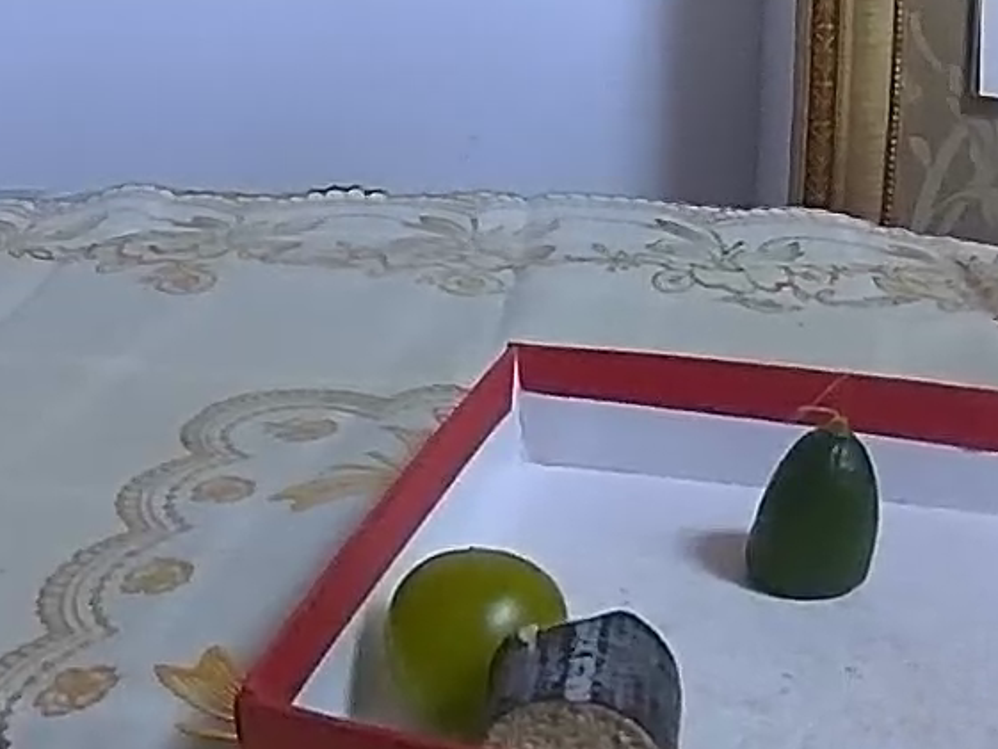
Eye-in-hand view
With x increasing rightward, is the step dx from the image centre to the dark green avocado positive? yes
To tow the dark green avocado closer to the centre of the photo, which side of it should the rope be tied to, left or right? left
